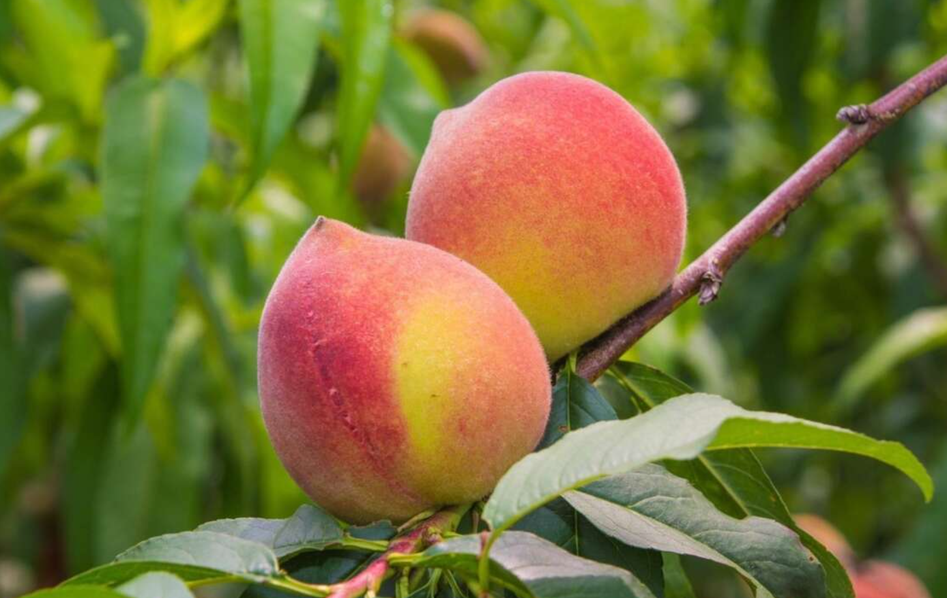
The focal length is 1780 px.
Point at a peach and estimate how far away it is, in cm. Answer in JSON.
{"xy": [394, 375], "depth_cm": 43.0}
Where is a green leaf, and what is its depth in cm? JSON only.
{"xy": [673, 439], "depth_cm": 38.2}
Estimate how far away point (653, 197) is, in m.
0.497
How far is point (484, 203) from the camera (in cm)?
48.1
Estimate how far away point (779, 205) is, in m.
0.520
